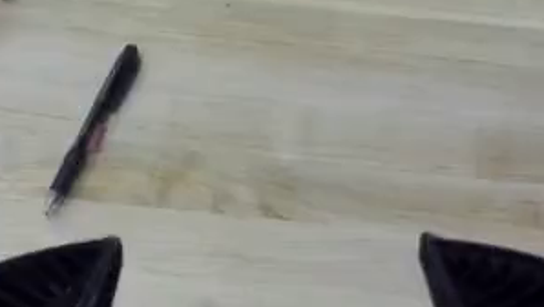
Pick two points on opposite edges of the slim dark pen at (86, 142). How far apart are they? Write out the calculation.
True size ≈ 13.9 cm
Edges: (47, 214), (137, 49)
Size in pixels = √((137 − 47)² + (214 − 49)²) = 188 px
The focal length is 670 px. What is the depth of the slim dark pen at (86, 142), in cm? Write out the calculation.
Depth = focal length × true size ÷ size in pixels = 670 × 13.9 ÷ 188 = 49.5 cm
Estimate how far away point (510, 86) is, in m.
0.501
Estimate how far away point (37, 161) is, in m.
0.464
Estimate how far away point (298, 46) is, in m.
0.511
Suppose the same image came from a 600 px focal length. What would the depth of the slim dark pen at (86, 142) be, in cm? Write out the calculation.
Depth = focal length × true size ÷ size in pixels = 600 × 13.9 ÷ 188 = 44.4 cm
